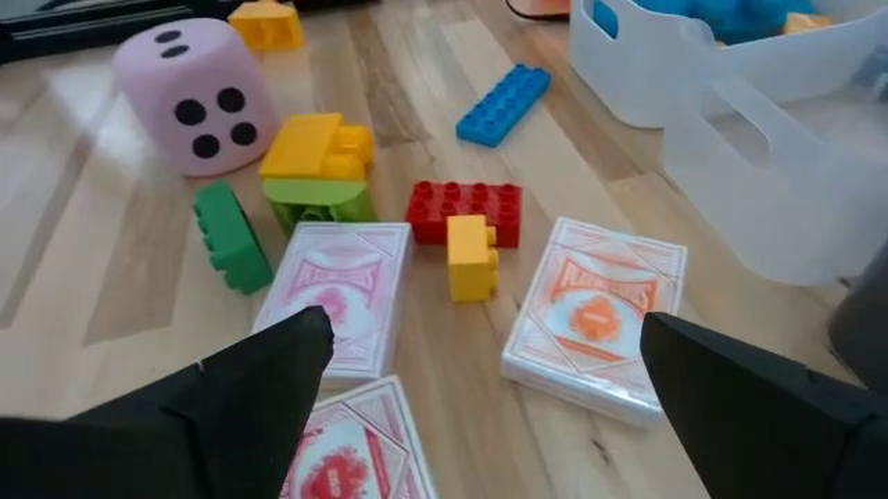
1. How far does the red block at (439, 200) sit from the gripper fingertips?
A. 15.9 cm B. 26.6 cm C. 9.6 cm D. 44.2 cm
A. 15.9 cm
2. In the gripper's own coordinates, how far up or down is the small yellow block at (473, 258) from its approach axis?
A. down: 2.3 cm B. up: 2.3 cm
A. down: 2.3 cm
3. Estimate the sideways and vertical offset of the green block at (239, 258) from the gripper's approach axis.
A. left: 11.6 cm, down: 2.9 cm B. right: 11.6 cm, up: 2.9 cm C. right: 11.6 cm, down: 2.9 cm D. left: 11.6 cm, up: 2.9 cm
A. left: 11.6 cm, down: 2.9 cm
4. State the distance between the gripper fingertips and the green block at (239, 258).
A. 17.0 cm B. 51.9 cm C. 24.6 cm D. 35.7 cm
A. 17.0 cm
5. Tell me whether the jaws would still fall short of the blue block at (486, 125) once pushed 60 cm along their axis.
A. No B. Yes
A. No
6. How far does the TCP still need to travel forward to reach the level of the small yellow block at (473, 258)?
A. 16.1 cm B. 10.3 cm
B. 10.3 cm
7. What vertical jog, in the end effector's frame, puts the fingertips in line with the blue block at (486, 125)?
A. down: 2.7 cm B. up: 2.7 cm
B. up: 2.7 cm
